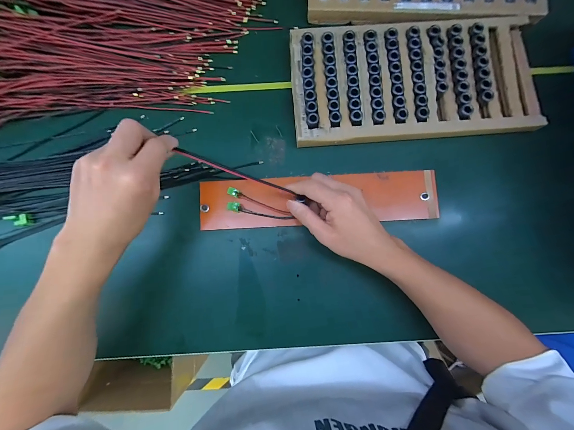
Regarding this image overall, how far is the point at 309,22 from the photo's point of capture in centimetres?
39.5

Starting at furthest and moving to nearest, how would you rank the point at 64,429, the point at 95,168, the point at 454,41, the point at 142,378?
the point at 142,378 → the point at 454,41 → the point at 64,429 → the point at 95,168

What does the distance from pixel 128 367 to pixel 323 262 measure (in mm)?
950

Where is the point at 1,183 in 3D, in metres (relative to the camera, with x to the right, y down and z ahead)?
(-0.414, -0.045, 0.355)

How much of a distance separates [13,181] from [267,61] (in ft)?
1.384

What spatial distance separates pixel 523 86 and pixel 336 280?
1.325 ft

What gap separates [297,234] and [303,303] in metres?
0.100

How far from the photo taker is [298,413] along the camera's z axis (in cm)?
23.6

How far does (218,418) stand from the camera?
264mm

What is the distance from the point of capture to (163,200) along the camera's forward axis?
0.367 m

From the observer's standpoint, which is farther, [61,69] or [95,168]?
[61,69]

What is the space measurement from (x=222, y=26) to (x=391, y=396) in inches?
22.72

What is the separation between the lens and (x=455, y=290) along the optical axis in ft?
0.969

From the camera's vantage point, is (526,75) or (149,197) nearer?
(149,197)

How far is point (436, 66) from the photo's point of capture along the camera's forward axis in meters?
0.356

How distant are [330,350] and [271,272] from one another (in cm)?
15.0

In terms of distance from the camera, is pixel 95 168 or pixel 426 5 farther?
pixel 426 5

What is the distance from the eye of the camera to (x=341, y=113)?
35.2cm

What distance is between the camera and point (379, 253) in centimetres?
28.7

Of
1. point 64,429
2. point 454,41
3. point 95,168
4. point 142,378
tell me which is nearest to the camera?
point 95,168

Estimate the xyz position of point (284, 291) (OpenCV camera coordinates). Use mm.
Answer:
(-4, 112, 359)

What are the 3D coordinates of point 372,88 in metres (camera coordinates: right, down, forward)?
(0.124, -0.182, 0.352)

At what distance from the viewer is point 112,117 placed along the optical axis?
380 mm
